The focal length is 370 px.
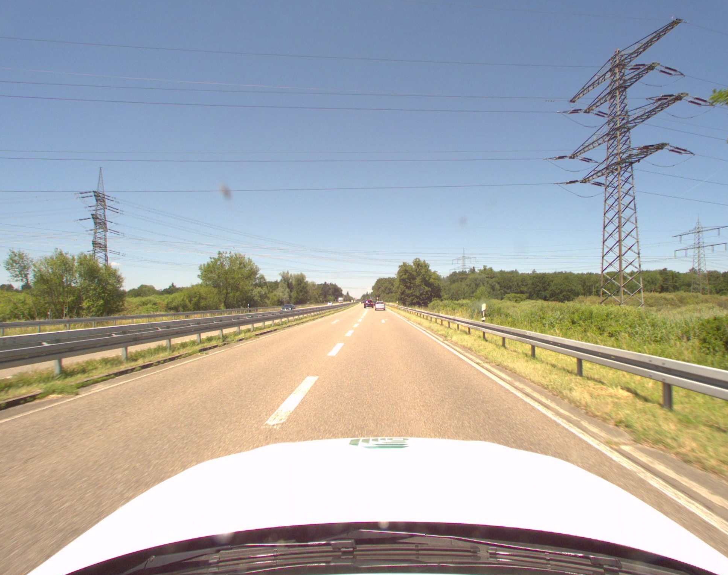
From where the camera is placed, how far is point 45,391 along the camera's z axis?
6346mm

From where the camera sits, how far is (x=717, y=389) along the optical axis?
3718mm

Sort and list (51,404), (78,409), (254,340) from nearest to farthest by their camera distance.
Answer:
(78,409)
(51,404)
(254,340)

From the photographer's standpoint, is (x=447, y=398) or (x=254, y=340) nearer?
(x=447, y=398)

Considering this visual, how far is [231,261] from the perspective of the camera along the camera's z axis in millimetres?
74461

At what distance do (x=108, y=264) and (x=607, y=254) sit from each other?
4816 centimetres

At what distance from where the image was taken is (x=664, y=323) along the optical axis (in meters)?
20.3

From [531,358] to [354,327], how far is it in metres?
14.1

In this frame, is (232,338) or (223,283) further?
(223,283)

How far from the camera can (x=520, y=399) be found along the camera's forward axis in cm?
533

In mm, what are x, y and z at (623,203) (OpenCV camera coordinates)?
(22079, -6991, 30599)

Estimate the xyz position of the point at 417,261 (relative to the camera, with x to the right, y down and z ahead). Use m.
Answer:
(11.74, -5.39, 77.76)

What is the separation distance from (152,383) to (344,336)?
949 centimetres

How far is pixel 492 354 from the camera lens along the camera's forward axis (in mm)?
9155

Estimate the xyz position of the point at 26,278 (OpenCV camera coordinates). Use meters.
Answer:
(-31.31, -0.81, 35.13)

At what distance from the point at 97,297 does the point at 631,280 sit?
49203mm

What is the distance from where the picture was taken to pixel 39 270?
36.0 metres

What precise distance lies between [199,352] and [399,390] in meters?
7.81

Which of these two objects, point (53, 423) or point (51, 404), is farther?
point (51, 404)

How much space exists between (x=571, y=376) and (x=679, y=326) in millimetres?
20076

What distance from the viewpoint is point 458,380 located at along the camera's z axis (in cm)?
684

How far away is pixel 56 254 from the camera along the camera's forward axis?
3594 centimetres

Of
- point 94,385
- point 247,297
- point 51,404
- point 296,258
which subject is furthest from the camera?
point 247,297
